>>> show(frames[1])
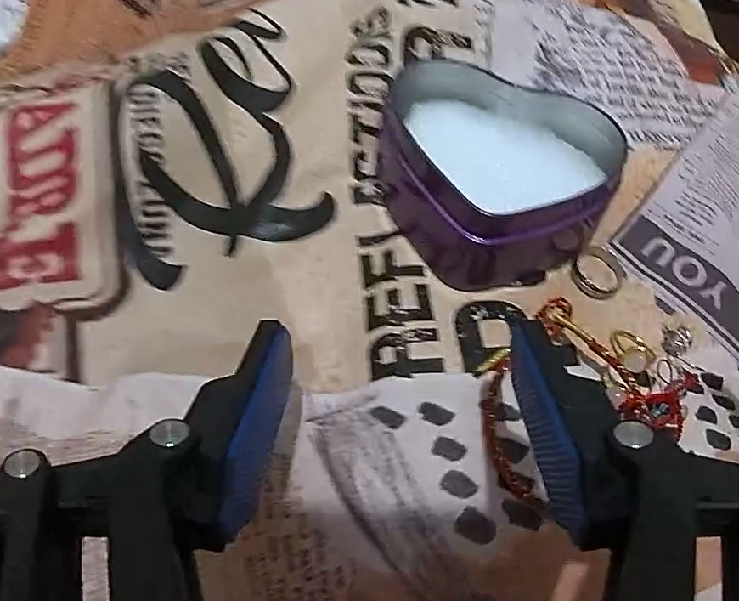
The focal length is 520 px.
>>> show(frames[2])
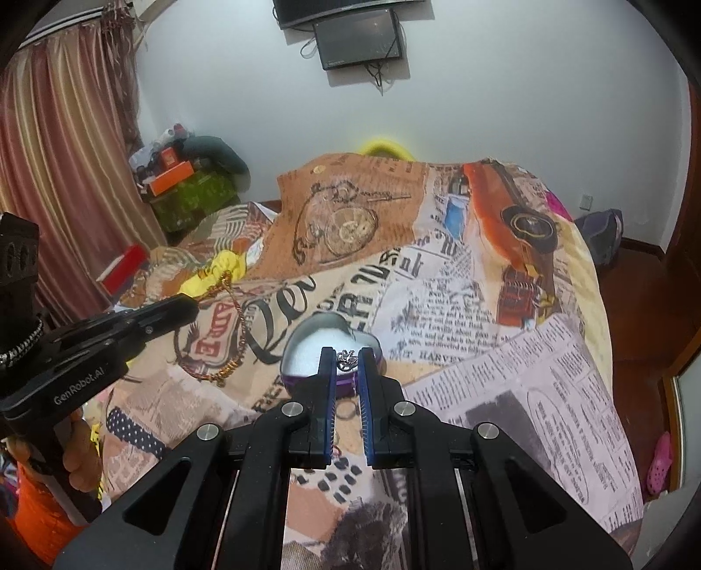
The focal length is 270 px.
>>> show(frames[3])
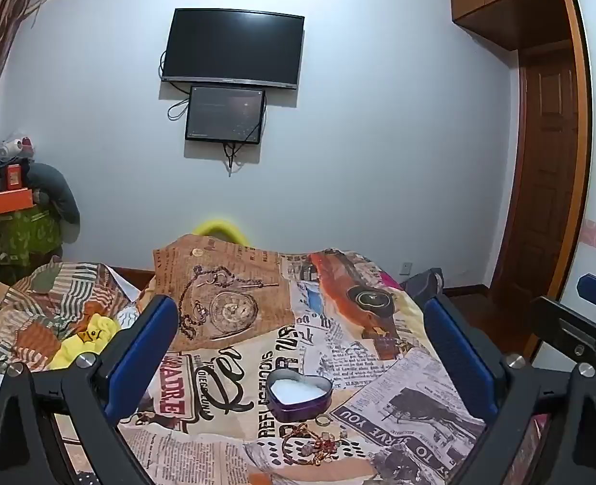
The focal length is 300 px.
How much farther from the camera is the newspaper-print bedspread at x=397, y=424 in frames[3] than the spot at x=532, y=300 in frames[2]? 7 centimeters
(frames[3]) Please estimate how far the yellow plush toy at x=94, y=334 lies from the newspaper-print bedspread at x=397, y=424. 65 centimeters
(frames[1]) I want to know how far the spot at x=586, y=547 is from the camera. 7 centimeters
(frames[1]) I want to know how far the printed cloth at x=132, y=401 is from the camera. 15 centimeters
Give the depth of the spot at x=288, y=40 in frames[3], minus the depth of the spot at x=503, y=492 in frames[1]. 117 centimeters
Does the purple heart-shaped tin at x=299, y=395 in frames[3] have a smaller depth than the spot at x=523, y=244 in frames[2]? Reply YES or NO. YES
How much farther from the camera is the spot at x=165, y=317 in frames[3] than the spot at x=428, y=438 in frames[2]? 4 centimeters
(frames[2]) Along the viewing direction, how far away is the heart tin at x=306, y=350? 28 centimeters
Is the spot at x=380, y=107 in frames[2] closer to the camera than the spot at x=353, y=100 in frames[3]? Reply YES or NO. YES
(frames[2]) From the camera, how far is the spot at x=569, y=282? 40 centimeters
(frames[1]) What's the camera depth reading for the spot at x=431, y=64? 21 centimeters
